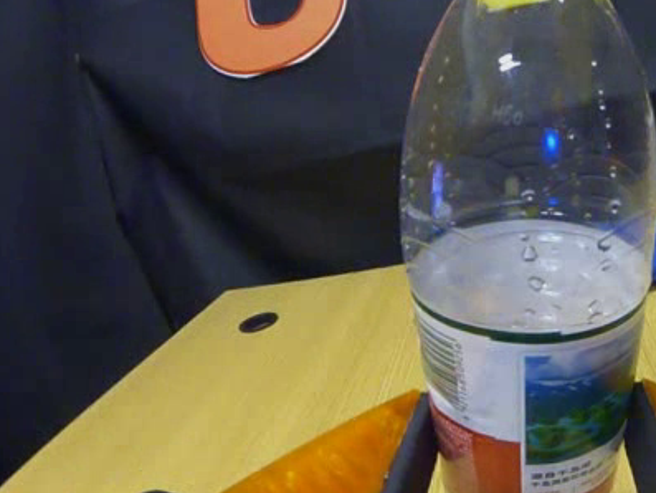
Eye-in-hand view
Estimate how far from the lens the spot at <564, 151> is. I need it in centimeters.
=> 9 cm from the camera.
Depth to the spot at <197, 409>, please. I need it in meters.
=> The camera is 0.47 m from the spot at <197, 409>.
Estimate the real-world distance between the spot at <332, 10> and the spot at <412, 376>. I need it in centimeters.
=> roughly 51 cm
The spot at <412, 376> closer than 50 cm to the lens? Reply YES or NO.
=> YES
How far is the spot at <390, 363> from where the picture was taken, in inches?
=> The spot at <390, 363> sits about 18 in away.
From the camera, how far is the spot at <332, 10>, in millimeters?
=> 626 mm or so.
